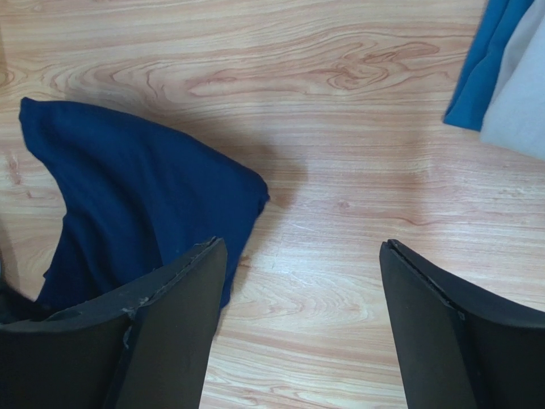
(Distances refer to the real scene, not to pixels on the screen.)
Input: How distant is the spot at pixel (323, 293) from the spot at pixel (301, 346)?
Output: 5.9 centimetres
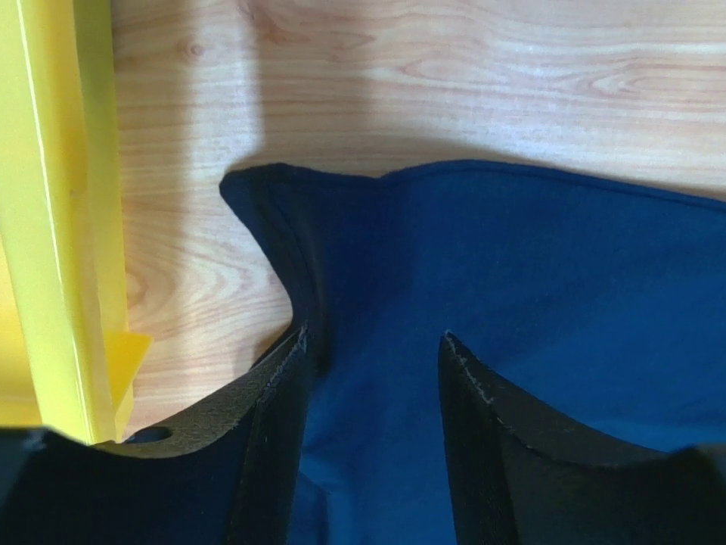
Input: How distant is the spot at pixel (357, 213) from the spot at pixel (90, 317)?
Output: 8.1 centimetres
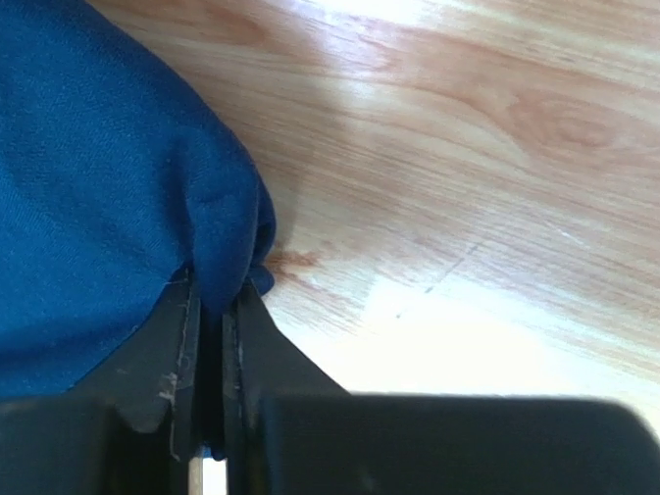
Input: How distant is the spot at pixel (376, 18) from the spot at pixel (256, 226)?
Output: 5.2 centimetres
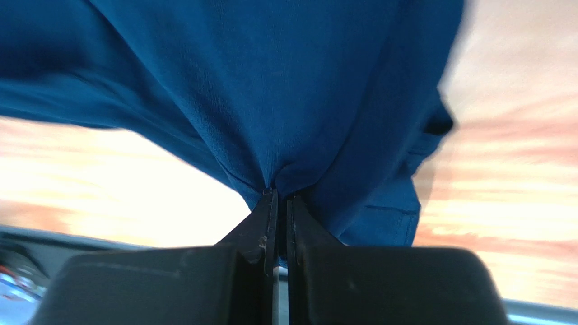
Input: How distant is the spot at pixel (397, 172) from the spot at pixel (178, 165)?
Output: 16.2 centimetres
